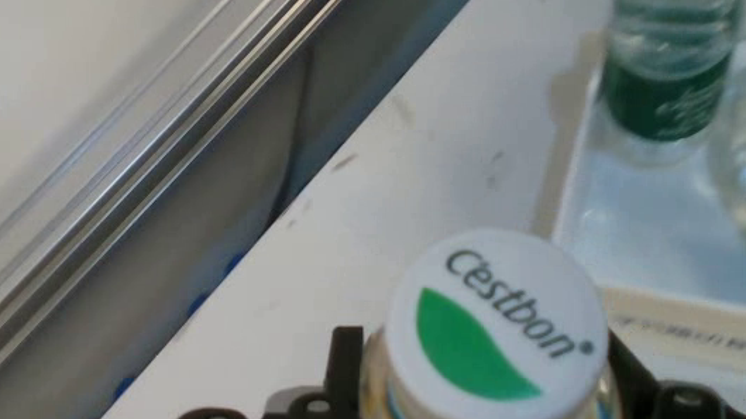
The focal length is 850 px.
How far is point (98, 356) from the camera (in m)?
0.826
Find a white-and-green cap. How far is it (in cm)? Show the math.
Position in the image: (498, 332)
Endpoints: (391, 312), (603, 370)
Apparent span = sqrt((603 - 391)^2 + (370 - 312)^2) = 220 px
Actual span ≈ 3.6 cm
Distance = focal length * actual span / apparent span = 850 * 3.6 / 220 = 13.9 cm
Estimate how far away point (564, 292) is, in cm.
14.7
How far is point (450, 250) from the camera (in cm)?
15.6
